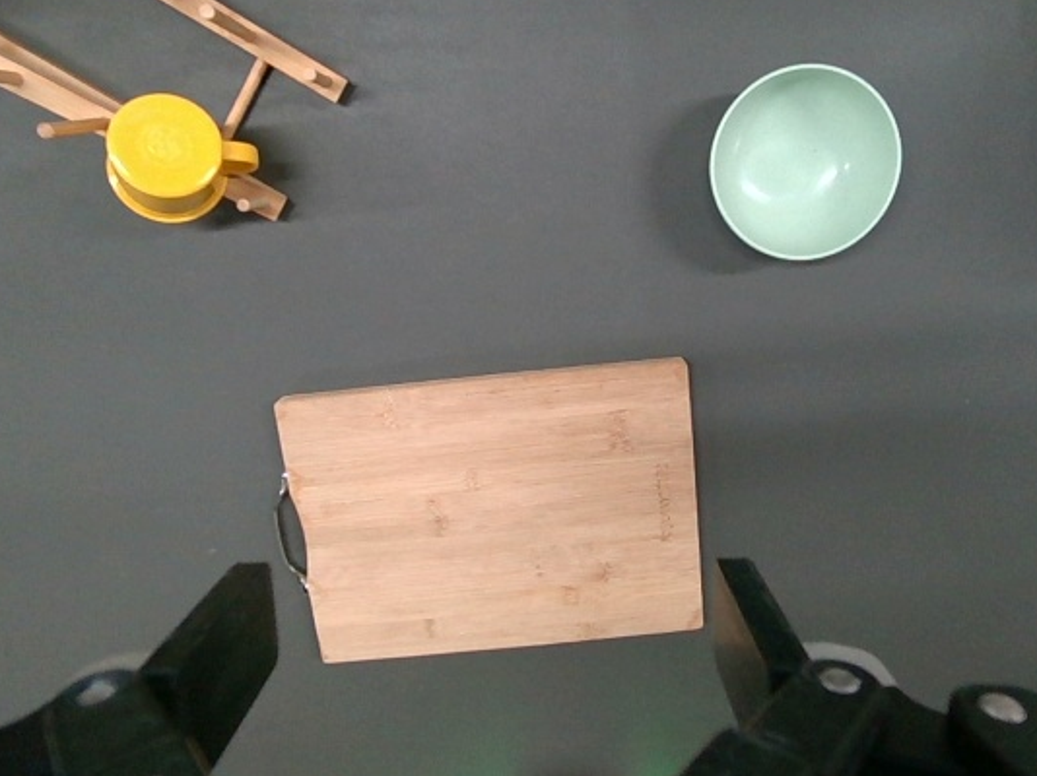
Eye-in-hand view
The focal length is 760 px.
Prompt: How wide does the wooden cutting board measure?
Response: ~32.4 centimeters

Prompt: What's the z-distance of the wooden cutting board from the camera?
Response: ~61.9 centimeters

